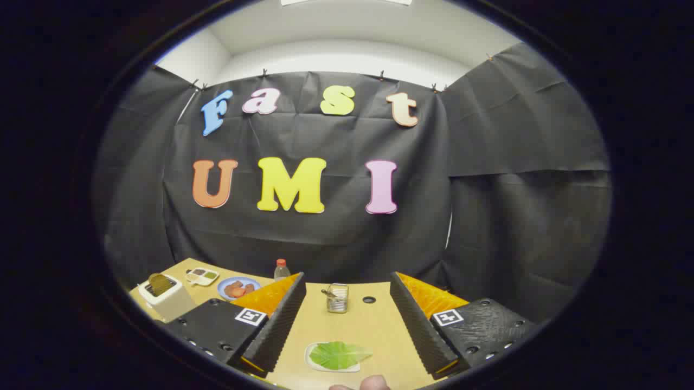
### What's the range from the camera to the bottle at pixel x=281, y=270?
roughly 51.8 cm

### Please tell me the depth of the small metal can at pixel x=338, y=298 as seen from the camera.
roughly 53.8 cm

### does the camera sit more than 30 cm from the blue plate at pixel x=238, y=287
yes

### Estimate the camera's range to point x=248, y=143.
roughly 82.0 cm

### Please report the distance between the lens and point x=314, y=115.
roughly 86.1 cm

### What is the Euclidean distance between the bottle at pixel x=281, y=270 and the small metal can at pixel x=338, y=298?
roughly 23.5 cm

### Which sits closer to the camera, point x=250, y=136 or point x=483, y=264, in this frame?
point x=483, y=264

### Estimate how far from the lens point x=360, y=197 is.
roughly 89.6 cm

